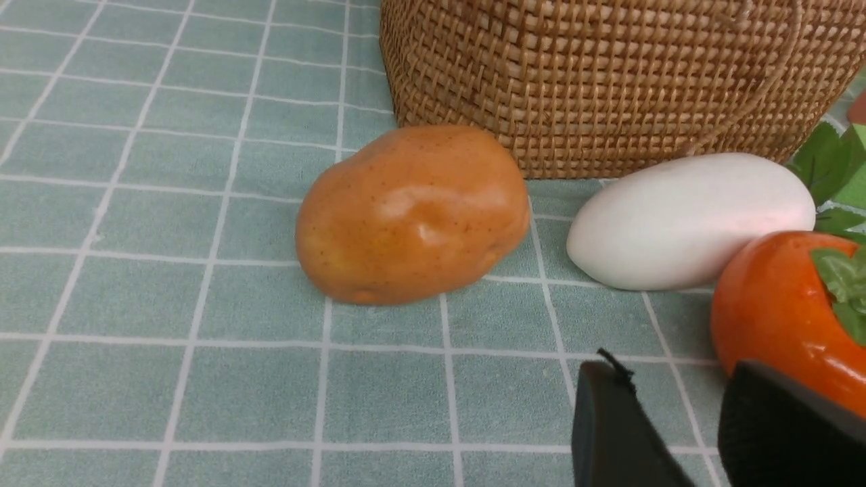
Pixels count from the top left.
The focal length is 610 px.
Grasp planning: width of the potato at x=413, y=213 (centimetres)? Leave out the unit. 9
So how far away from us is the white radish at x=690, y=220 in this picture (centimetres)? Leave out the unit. 26
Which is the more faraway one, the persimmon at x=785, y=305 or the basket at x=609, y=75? basket
